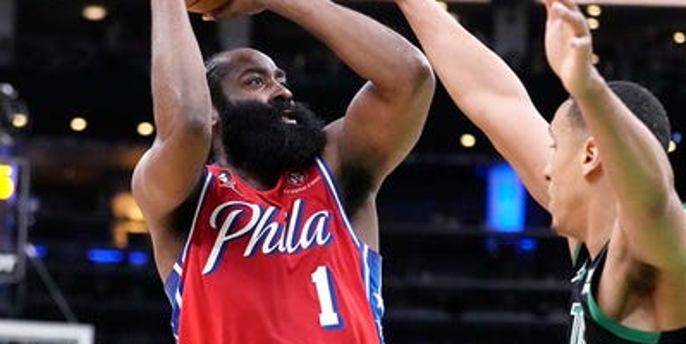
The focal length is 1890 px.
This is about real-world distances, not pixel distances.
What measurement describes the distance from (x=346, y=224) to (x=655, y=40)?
24.5 m

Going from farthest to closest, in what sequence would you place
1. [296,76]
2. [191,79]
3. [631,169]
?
1. [296,76]
2. [191,79]
3. [631,169]

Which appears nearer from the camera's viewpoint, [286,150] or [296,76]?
[286,150]

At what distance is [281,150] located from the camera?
4.88 meters

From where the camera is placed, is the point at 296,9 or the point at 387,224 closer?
the point at 296,9

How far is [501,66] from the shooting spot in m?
5.00

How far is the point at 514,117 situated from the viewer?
485 cm

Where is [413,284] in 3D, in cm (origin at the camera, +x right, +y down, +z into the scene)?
(97, 154, 2604)

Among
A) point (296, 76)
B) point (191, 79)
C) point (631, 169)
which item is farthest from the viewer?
point (296, 76)

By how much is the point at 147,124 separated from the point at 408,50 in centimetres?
2148

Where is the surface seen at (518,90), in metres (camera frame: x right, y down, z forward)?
(0.46, -0.21, 4.96)

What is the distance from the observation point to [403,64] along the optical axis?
490cm

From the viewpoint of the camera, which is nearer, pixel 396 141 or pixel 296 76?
pixel 396 141

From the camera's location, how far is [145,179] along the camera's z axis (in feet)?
15.6

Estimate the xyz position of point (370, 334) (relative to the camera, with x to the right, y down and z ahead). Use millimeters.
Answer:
(70, 413, 4825)

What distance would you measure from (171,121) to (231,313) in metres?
0.51

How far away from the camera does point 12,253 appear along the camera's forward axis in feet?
51.6

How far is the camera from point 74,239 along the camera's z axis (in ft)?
88.0

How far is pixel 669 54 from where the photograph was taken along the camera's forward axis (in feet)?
87.8

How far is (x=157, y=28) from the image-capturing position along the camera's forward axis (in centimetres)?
471

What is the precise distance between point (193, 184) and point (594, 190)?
1.15 meters

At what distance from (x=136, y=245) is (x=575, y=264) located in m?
22.2

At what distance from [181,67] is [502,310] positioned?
70.7ft
